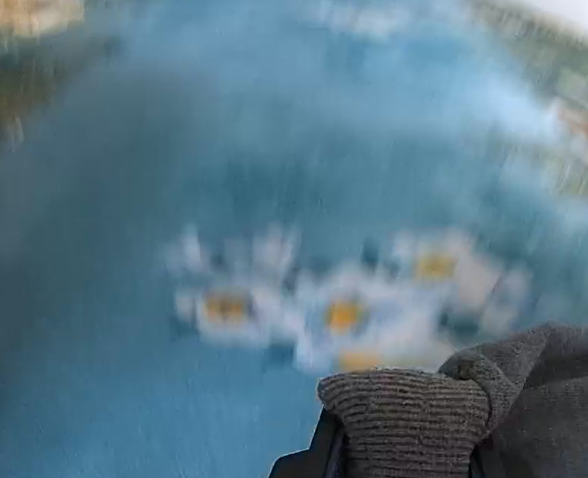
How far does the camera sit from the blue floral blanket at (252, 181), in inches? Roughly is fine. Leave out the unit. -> 13
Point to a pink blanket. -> not found
